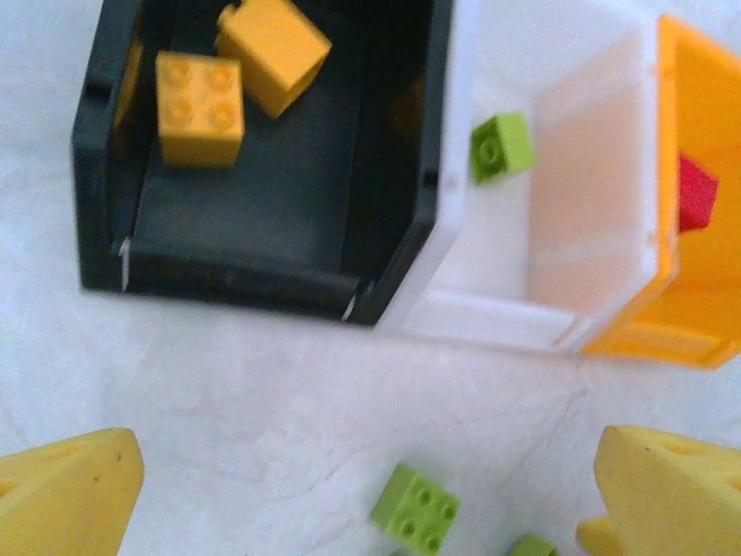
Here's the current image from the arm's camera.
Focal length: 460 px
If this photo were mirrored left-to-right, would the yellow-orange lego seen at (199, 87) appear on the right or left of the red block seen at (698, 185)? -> right
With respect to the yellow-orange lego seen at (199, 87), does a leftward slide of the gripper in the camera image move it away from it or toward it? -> toward it
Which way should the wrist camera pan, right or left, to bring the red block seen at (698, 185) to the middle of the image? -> right
